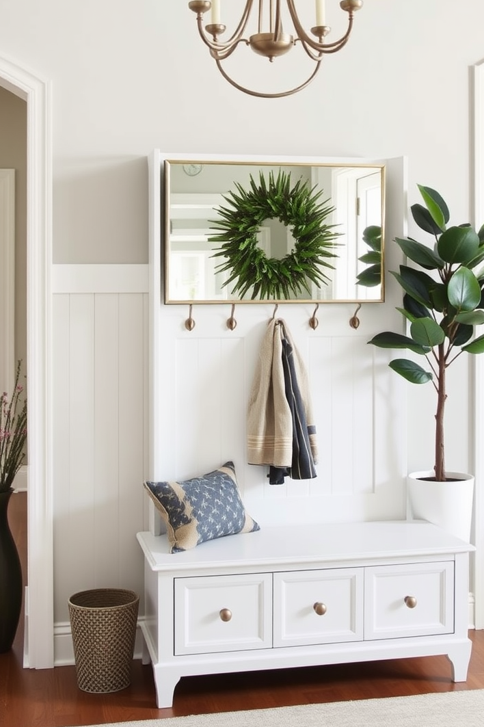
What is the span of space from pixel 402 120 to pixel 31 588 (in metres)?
2.31

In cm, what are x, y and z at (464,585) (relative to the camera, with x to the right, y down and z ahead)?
(79, 79, 345)

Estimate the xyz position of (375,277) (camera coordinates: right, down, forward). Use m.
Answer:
(0.52, -0.33, 3.70)

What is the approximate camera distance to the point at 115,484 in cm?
368

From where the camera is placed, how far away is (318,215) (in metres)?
3.61

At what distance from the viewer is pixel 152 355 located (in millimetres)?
3529

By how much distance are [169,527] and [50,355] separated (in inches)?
30.6

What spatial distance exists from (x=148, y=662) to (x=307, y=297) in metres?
1.47

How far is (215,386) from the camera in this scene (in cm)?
361

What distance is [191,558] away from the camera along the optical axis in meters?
3.23

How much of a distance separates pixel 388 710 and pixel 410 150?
2.11 m

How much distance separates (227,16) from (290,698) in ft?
8.10

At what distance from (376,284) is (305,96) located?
0.80 meters

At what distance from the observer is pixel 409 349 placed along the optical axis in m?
3.69

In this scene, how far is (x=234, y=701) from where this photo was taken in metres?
3.28

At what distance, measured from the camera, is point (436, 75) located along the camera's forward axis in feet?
12.6

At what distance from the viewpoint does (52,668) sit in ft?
11.8

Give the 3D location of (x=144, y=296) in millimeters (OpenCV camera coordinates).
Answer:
(-369, -255, 3648)
